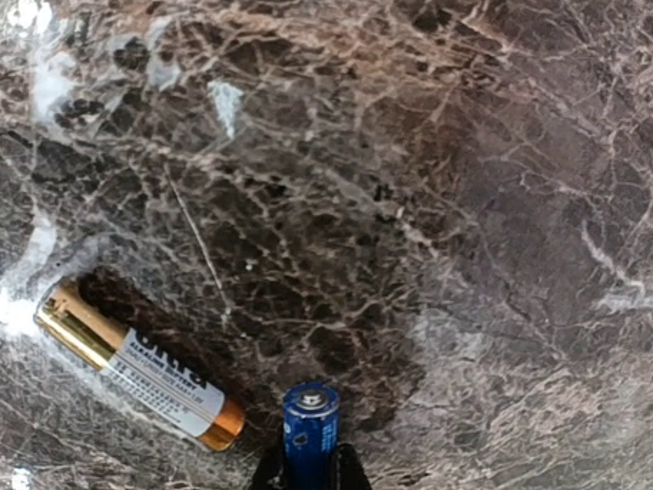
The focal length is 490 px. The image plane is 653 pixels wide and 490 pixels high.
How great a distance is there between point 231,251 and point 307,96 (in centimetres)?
2.9

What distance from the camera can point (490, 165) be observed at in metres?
0.081

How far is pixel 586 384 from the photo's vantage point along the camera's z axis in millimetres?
101

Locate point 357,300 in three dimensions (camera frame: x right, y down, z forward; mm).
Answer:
(6, 10, 88)

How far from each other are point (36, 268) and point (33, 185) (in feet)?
0.053

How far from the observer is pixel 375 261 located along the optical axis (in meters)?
0.085

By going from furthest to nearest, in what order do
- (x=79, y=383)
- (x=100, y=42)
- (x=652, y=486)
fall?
(x=652, y=486) > (x=79, y=383) > (x=100, y=42)

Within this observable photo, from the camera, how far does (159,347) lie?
3.47 inches

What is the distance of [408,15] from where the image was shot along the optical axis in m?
0.071

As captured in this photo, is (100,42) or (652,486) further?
(652,486)

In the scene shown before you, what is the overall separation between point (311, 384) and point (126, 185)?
4.8cm

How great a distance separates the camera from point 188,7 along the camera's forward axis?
68mm

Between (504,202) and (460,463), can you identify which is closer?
(504,202)

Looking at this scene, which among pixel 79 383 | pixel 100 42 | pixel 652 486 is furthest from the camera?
pixel 652 486

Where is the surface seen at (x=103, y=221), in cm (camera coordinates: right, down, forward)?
(-3.8, -0.4, 7.8)

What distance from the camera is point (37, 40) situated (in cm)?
6.7

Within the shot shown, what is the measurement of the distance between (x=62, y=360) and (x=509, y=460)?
0.104m

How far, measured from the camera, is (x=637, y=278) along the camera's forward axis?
0.304 ft

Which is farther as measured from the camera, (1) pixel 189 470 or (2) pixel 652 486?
(2) pixel 652 486

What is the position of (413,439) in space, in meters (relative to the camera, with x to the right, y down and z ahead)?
(0.019, 0.042, 0.101)

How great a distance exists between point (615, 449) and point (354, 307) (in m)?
0.090

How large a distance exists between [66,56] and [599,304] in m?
0.113

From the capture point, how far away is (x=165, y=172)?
7.7 centimetres
